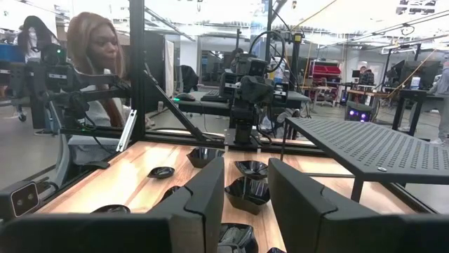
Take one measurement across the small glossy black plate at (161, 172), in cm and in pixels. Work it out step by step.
Actual size ~ 5.0 cm
Edges: (150, 172), (173, 172)
Size in pixels = 173 - 150 = 23 px
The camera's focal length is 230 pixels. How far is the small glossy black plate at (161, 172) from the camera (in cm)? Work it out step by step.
Depth = focal length * actual size / size in pixels = 230 * 5.0 / 23 = 50.0 cm
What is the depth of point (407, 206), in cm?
47.3
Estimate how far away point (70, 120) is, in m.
0.781
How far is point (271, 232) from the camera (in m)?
0.362
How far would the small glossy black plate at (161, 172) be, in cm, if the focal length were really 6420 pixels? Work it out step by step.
Depth = focal length * actual size / size in pixels = 6420 * 5.0 / 23 = 1395.7 cm
